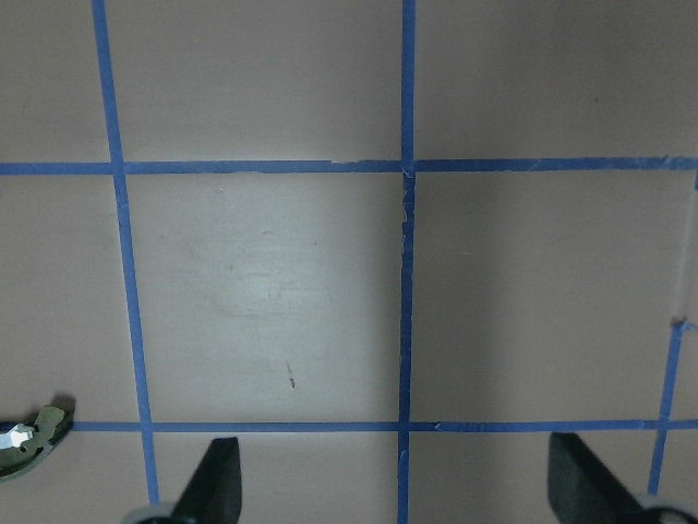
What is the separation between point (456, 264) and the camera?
0.44 metres

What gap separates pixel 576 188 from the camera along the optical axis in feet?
1.38

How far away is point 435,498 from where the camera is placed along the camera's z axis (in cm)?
49.1

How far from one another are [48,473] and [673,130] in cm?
64.1

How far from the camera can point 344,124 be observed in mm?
410

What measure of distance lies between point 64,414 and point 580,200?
19.40 inches

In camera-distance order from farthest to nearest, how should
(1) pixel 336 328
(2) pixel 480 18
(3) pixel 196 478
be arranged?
(1) pixel 336 328 → (2) pixel 480 18 → (3) pixel 196 478

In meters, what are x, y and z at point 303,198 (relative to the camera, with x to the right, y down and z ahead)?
(-0.040, -0.055, 0.424)

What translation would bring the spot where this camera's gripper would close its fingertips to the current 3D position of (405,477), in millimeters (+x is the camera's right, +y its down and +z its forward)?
(39, 147, 325)

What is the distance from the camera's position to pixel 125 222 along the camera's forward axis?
43.1 cm

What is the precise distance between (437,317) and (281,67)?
0.25 meters

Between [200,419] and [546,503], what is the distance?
343 millimetres

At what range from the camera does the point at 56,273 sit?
1.451 feet

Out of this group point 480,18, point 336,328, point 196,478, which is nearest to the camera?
point 196,478

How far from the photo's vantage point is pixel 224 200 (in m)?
0.43

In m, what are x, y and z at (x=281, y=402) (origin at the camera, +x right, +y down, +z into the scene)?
(-0.065, 0.128, 0.468)

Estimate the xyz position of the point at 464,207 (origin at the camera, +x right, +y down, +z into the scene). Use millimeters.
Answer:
(94, -47, 425)

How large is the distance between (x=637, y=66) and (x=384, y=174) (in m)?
0.21

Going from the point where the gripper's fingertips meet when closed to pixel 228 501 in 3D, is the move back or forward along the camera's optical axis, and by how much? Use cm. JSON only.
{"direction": "back", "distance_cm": 2.9}

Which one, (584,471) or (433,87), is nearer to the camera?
(584,471)

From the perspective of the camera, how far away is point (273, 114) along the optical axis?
409mm

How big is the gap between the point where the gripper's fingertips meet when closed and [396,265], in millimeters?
284

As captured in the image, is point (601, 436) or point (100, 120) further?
point (601, 436)

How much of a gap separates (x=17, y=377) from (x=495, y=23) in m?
0.52

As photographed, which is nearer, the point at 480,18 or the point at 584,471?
the point at 584,471

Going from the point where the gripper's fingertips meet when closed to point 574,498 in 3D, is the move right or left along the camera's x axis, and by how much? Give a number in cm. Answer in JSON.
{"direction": "right", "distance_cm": 4.4}

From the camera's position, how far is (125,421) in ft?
1.56
